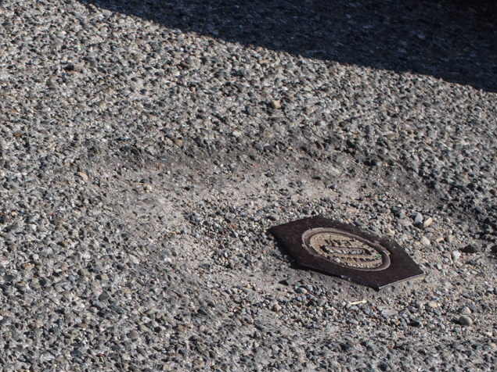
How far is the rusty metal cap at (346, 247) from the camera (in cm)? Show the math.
Opposite edges: (269, 228), (422, 274)
Physical span: about 16.7 cm
Apparent span = sqrt((422 - 269)^2 + (274 - 228)^2) = 160 px
Focal length: about 2650 px
Distance = focal length * physical span / apparent span = 2650 * 16.7 / 160 = 276.6 cm
